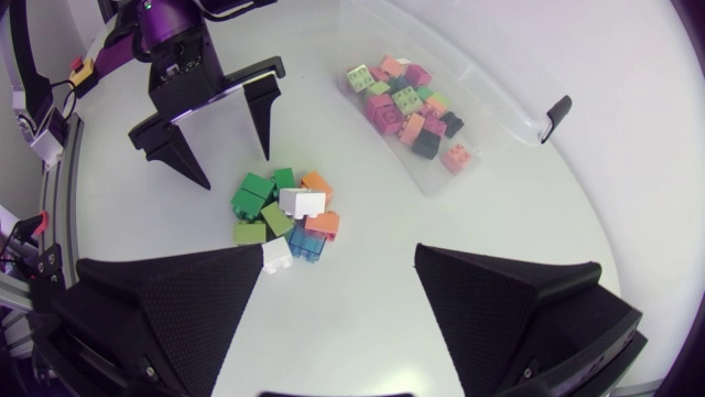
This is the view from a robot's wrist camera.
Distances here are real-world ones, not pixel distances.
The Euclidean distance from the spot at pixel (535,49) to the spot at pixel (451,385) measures 41.9 centimeters.
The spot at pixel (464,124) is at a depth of 19.3 centimeters.
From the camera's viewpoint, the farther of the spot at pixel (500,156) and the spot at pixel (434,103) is the spot at pixel (500,156).
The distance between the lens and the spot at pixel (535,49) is 21.3 centimeters.
